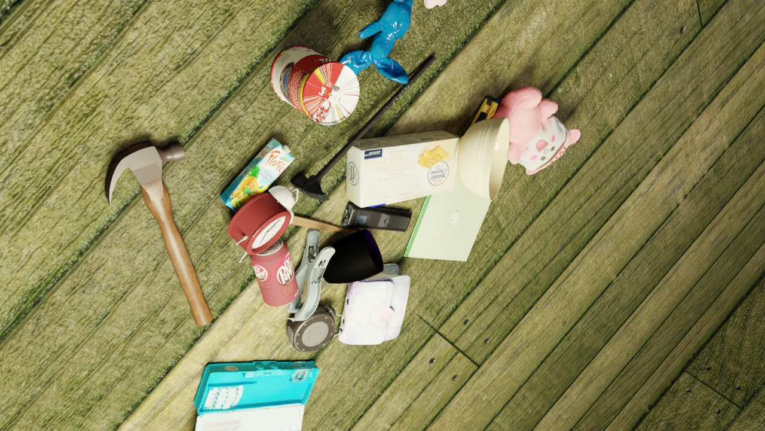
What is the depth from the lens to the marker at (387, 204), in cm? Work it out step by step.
Edges: (369, 206), (431, 196)
Real size across the line of sight ≈ 11.9 cm
Apparent size = √((431 − 369)² + (206 − 196)²) = 63 px
Focal length ≈ 550 px
Depth = focal length × real size / apparent size = 550 × 11.9 / 63 = 103.9 cm
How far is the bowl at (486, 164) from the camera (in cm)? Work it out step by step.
Edges: (491, 118), (486, 198)
Real size across the line of sight ≈ 14.6 cm
Apparent size = √((491 − 486)² + (198 − 118)²) = 80 px
Depth = focal length × real size / apparent size = 550 × 14.6 / 80 = 100.4 cm
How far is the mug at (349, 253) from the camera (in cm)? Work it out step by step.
Edges: (323, 276), (381, 254)
Real size across the line of sight ≈ 11.3 cm
Apparent size = √((381 − 323)² + (276 − 254)²) = 62 px
Depth = focal length × real size / apparent size = 550 × 11.3 / 62 = 100.2 cm
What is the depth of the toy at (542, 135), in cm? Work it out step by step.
Edges: (504, 96), (557, 159)
Real size across the line of sight ≈ 16.6 cm
Apparent size = √((557 − 504)² + (159 − 96)²) = 82 px
Depth = focal length × real size / apparent size = 550 × 16.6 / 82 = 111.3 cm
